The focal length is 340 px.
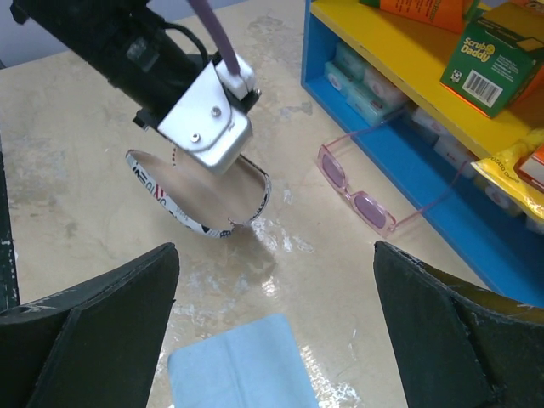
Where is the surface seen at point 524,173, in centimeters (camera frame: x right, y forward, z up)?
(20.8, 28.0, 3.0)

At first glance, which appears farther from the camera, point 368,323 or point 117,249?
point 117,249

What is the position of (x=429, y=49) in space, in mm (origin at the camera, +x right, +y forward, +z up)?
(178, 390, 188)

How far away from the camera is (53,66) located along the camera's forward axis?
0.606 metres

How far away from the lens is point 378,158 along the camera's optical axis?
475mm

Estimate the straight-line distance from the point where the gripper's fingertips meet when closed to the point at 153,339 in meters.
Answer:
0.060

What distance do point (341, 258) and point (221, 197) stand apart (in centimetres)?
16.3

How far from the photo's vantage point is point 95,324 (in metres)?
0.081

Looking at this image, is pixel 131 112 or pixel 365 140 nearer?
pixel 365 140

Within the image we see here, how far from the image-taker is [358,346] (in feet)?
1.171

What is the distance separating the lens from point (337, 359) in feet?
1.148

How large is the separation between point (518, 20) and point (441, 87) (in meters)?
0.081

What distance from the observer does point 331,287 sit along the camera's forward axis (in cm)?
39.0

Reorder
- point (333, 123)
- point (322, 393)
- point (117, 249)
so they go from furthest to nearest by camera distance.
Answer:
point (333, 123) > point (117, 249) > point (322, 393)

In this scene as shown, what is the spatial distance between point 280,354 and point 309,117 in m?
0.353

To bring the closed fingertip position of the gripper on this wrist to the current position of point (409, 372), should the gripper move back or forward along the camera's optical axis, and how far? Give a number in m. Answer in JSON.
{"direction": "back", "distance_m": 0.040}

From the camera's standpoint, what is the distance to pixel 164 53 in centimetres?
24.2

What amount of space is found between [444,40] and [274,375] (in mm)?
431

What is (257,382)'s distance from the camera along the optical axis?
33.9 centimetres

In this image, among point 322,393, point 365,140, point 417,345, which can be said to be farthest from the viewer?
point 365,140

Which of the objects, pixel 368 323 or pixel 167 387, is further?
pixel 368 323

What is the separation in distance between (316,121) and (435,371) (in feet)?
1.562

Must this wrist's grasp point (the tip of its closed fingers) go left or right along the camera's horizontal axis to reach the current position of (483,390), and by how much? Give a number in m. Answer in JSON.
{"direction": "right", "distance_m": 0.045}

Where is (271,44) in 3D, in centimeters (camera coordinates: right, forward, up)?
(-1.4, 63.7, 31.5)

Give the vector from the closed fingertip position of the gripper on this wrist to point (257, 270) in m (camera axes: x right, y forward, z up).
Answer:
(-0.023, 0.252, -0.056)

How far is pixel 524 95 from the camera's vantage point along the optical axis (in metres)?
0.325

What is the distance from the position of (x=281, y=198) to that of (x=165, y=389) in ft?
0.852
